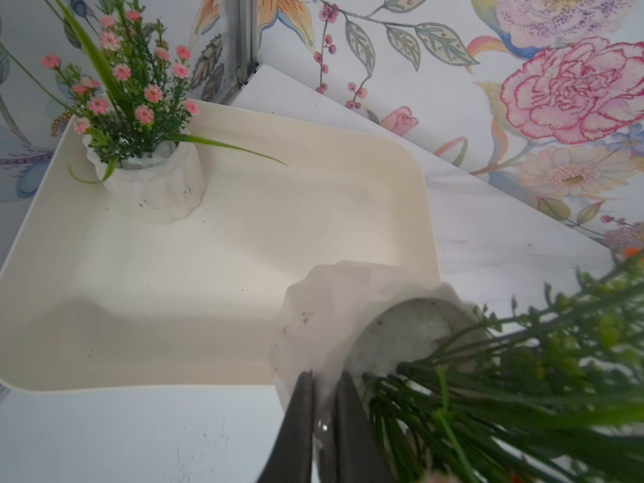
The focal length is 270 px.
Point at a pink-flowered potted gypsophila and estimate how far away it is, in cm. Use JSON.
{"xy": [133, 109], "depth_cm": 20.0}
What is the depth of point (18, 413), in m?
0.222
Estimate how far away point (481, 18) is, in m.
0.311
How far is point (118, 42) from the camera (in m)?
0.170
